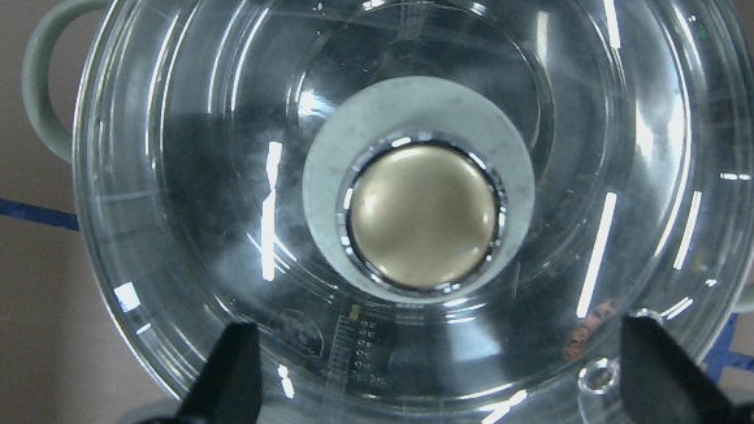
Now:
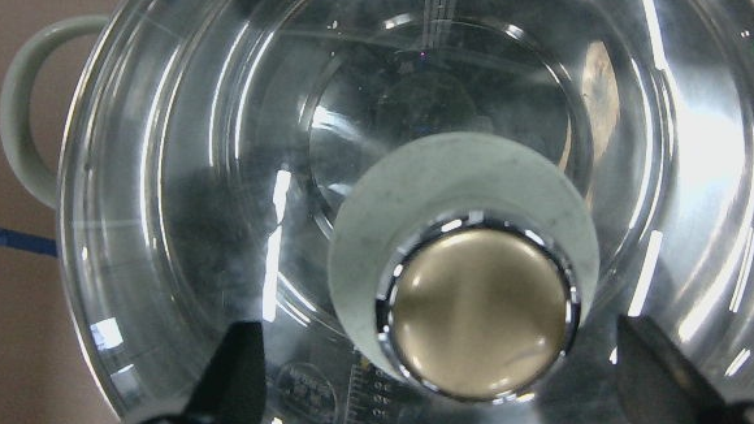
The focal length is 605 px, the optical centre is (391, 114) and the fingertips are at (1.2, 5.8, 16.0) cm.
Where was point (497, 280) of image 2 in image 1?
[439, 187]
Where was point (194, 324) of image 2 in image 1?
[203, 284]
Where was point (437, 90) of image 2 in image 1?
[414, 64]
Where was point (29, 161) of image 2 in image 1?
[48, 122]
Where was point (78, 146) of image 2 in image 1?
[90, 102]
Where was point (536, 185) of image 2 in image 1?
[477, 119]
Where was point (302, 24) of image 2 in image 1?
[289, 5]
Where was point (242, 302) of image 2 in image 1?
[243, 261]
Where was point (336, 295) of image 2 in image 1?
[310, 218]
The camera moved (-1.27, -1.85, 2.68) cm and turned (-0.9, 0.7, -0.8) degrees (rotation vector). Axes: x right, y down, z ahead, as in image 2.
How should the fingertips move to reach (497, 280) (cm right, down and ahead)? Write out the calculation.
Match in image 1: (439, 187)
Lens distortion: small
With the camera's turn undone = (439, 187) rotated by (0.9, -0.7, 0.8) degrees = (431, 178)
Parallax in y = 178 − 280 = -102 px
Pixels from centre = 178 − 114 = 64 px
Depth = (focal length × move down − pixels from centre × move ahead) ÷ parallax = (605 × (-1.85) − 64 × 2.68) ÷ (-102) = (-1119.25 − 171.52) ÷ (-102) = -1290.77 ÷ (-102) = 12.7 cm
Right of the camera = (x − centre x) × depth ÷ focal length = (497 − 391) × 12.7 ÷ 605 = 2.2 cm
Down from the camera = (y − centre y) × depth ÷ focal length = (280 − 114) × 12.7 ÷ 605 = 3.5 cm
From the fingertips = (right, down, depth) − fingertips = (2.2, 3.5, 12.7) − (1.2, 5.8, 16.0) = (1.0, -2.3, -3.3) cm
Is that point where the fingertips would close? no
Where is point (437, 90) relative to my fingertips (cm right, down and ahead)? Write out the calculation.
Match in image 1: (414, 64)
Lens distortion: small
With the camera's turn undone = (414, 64) rotated by (0.9, -0.7, 0.8) degrees = (407, 55)
Parallax in y = 55 − 90 = -35 px
Pixels from centre = 55 − 114 = -59 px
Depth = (focal length × move down − pixels from centre × move ahead) ÷ parallax = (605 × (-1.85) − (-59) × 2.68) ÷ (-35) = (-1119.25 − (-158.12)) ÷ (-35) = -961.13 ÷ (-35) = 27.5 cm
Right of the camera = (x − centre x) × depth ÷ focal length = (437 − 391) × 27.5 ÷ 605 = 2.1 cm
Down from the camera = (y − centre y) × depth ÷ focal length = (90 − 114) × 27.5 ÷ 605 = -1.1 cm
From the fingertips = (right, down, depth) − fingertips = (2.1, -1.1, 27.5) − (1.2, 5.8, 16.0) = (0.9, -6.9, 11.5) cm
Is that point where the fingertips would close? no
